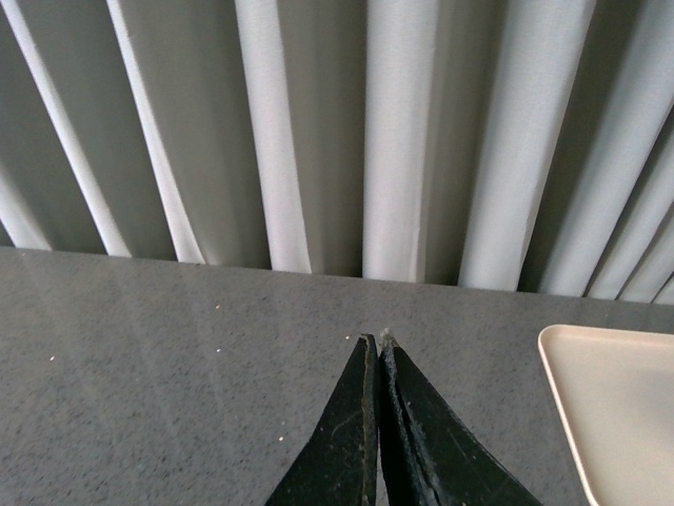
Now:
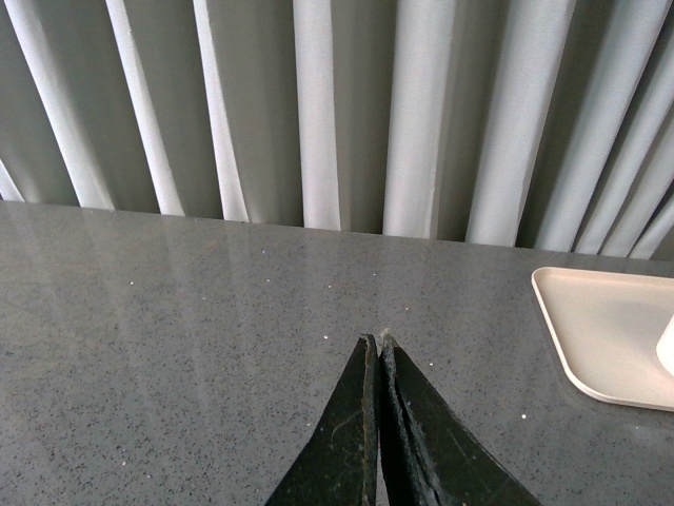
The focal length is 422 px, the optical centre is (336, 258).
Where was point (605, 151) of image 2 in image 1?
[628, 184]
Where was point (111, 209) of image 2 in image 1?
[47, 250]
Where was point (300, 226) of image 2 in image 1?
[265, 269]
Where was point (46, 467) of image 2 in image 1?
out of view
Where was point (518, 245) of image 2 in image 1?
[521, 289]
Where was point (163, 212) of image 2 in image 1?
[108, 254]
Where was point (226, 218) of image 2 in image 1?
[180, 261]
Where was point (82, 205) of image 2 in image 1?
[16, 245]
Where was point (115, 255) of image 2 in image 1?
[39, 314]
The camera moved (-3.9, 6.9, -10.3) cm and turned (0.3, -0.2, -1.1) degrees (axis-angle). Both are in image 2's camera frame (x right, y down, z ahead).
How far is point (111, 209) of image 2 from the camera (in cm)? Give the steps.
Match in image 1: (47, 250)
Lens distortion: small
Corrected for the turn = (47, 250) rotated by (-0.3, 0.2, 1.1) degrees = (49, 247)
Shift in x = 49 - 111 = -62 px
Pixels from centre = 49 - 336 = -287 px
Depth = (focal length * move right - pixels from centre * move ahead) / shift = (422 * (-3.9) - (-287) * (-10.3)) / (-62) = (-1645.8 - 2956.1) / (-62) = -4601.9 / (-62) = 74.2 cm
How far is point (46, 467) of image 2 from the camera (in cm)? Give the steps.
Match in image 1: out of view, so can't triangulate
Estimated depth ≈ 33.0 cm
